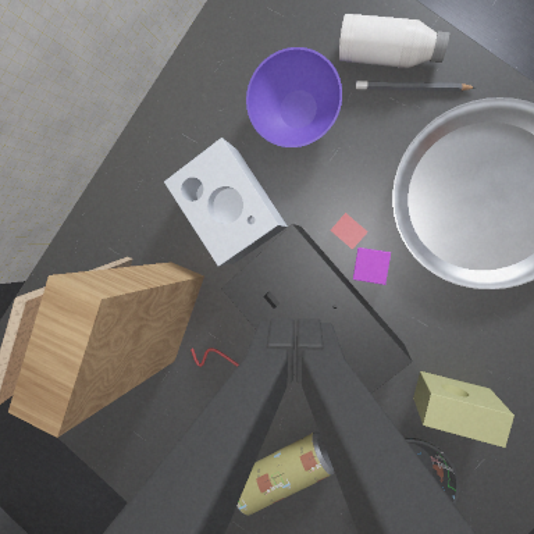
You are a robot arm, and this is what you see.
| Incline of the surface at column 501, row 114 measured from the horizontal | 31 degrees |
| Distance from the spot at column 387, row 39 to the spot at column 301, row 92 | 116mm |
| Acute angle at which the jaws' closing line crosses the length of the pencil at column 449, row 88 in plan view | 4 degrees |
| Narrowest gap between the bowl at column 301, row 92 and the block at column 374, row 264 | 135mm |
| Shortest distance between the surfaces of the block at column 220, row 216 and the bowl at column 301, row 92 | 37mm |
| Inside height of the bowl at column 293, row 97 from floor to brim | 38mm |
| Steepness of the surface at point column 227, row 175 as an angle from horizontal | 0 degrees |
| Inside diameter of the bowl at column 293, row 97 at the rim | 109mm |
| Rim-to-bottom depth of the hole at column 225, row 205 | 17mm |
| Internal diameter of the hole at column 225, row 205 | 45mm |
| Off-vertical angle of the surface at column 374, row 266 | 90 degrees |
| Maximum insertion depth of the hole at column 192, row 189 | 45mm |
